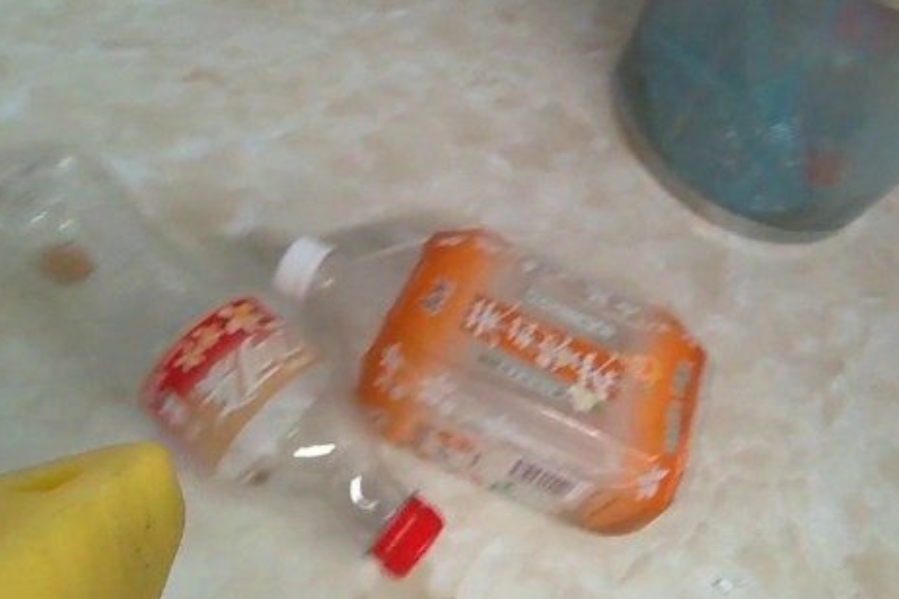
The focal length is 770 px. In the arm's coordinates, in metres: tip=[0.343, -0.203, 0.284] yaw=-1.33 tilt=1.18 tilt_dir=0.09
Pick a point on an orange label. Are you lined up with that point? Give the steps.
Orange label: at (528, 370)
Going straight down, the gripper lands: below the image
Gap right in the image: about 0.053 m
Gap up in the image: about 0.121 m
Image right, in the arm's axes = (cos(yaw), sin(yaw)) = (cos(-1.33), sin(-1.33)) = (0.238, -0.971)
Image up, in the arm's axes = (-sin(yaw), cos(yaw)) = (0.971, 0.238)
Move = gap right * image right + gap up * image up = 0.053 * (0.238, -0.971) + 0.121 * (0.971, 0.238) = (0.130, -0.023) m
Target = tip + move = (0.343, -0.203) + (0.130, -0.023) = (0.473, -0.226) m
Length of the move = sqrt(0.130^2 + (-0.023)^2) = 0.132 m
Lined up (within 0.02 m)? 0.132 >= 0.02, so no
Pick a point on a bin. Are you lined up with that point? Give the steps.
Bin: at (859, 69)
Going straight down, the gripper lands: below the image
Gap right in the image: about 0.204 m
Gap up in the image: about 0.282 m
Image right, in the arm's axes = (cos(yaw), sin(yaw)) = (cos(-1.33), sin(-1.33)) = (0.238, -0.971)
Image up, in the arm's axes = (-sin(yaw), cos(yaw)) = (0.971, 0.238)
Move = gap right * image right + gap up * image up = 0.204 * (0.238, -0.971) + 0.282 * (0.971, 0.238) = (0.322, -0.131) m
Target = tip + move = (0.343, -0.203) + (0.322, -0.131) = (0.665, -0.334) m
Length of the move = sqrt(0.322^2 + (-0.131)^2) = 0.348 m
Lined up (within 0.02 m)? 0.348 >= 0.02, so no
